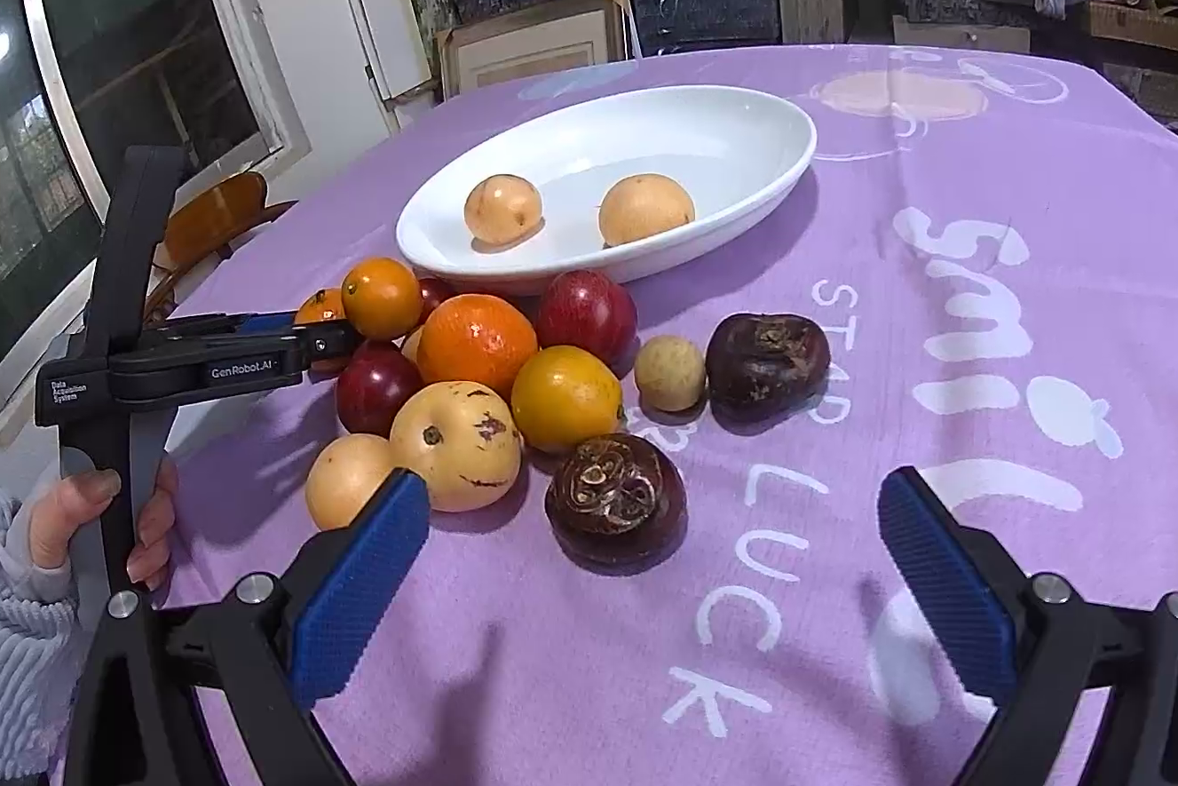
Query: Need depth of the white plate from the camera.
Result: Approx. 34.6 centimetres.
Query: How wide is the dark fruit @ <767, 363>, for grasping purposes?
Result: Approx. 4.3 centimetres.
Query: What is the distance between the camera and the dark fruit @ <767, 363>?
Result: Approx. 18.0 centimetres.
